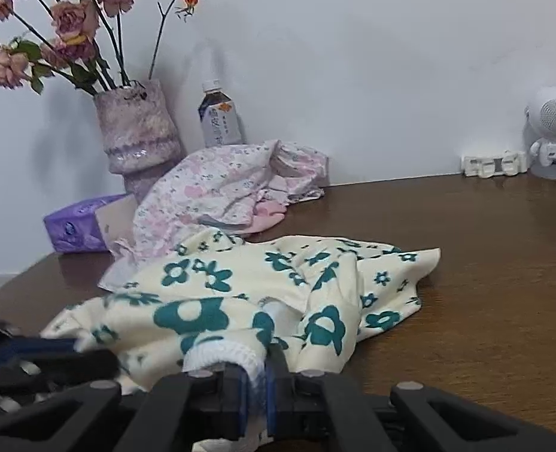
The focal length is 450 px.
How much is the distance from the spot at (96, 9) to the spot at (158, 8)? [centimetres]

17.3 cm

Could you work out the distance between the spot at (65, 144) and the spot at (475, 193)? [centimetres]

83.7 cm

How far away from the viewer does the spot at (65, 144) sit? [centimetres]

92.1 cm

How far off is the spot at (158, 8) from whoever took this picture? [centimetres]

73.6 cm

